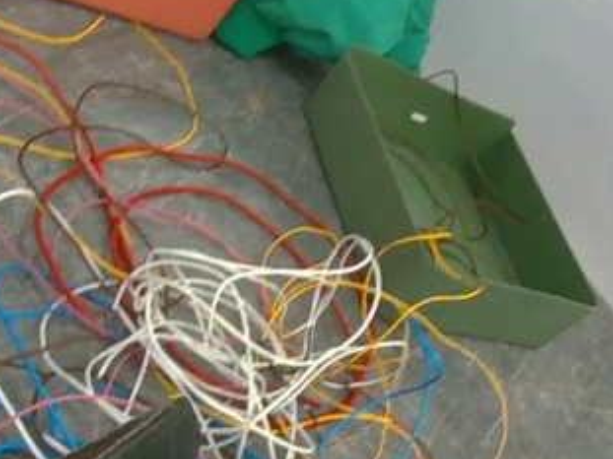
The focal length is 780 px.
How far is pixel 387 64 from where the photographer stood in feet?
1.91

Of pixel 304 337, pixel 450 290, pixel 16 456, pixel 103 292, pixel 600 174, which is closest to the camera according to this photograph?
pixel 16 456

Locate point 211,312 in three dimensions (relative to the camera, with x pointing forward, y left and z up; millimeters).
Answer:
(404, 47, -43)

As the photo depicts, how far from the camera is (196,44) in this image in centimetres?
57.5

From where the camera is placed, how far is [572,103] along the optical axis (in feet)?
2.43

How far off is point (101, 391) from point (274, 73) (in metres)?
0.34

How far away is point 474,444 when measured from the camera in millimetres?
464

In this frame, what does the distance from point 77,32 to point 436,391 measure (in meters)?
0.31

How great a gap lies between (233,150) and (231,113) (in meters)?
0.04

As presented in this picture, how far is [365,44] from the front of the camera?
583 mm

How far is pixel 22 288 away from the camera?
361 mm

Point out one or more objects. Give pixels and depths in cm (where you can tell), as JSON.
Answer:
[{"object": "strands", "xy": [235, 339]}, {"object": "green tray", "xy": [436, 270], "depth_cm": 45.6}]

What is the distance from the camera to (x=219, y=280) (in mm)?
435

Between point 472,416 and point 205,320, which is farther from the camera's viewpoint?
point 472,416

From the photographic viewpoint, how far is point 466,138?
0.66 meters

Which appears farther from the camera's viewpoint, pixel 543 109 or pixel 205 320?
pixel 543 109

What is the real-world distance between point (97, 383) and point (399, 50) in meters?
0.44

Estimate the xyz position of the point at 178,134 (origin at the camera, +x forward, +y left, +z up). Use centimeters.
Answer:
(49.9, 7.6, 5.6)
